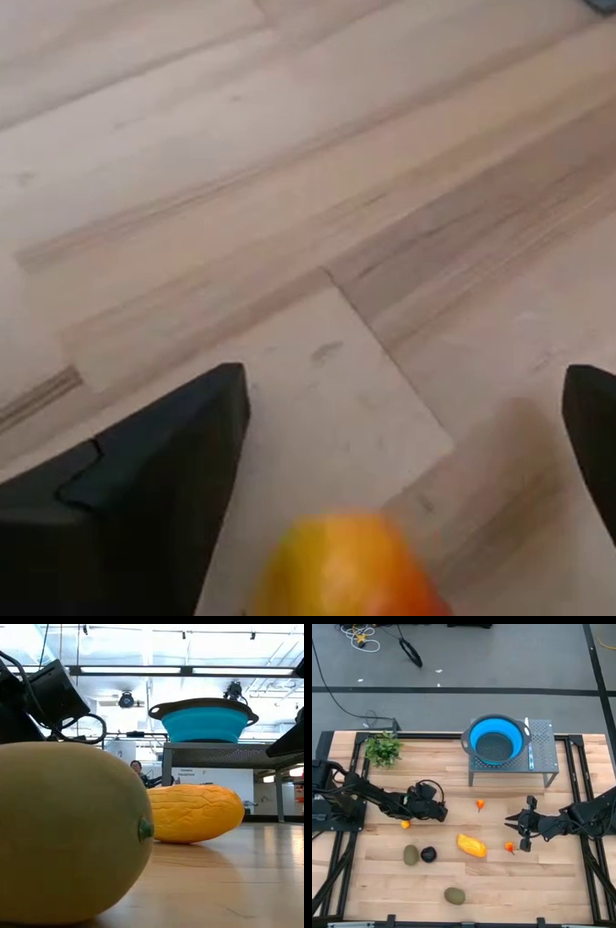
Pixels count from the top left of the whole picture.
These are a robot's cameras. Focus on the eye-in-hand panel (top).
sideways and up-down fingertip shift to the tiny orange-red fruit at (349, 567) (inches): left 0.4; down 0.8
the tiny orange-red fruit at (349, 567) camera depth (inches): 3.8
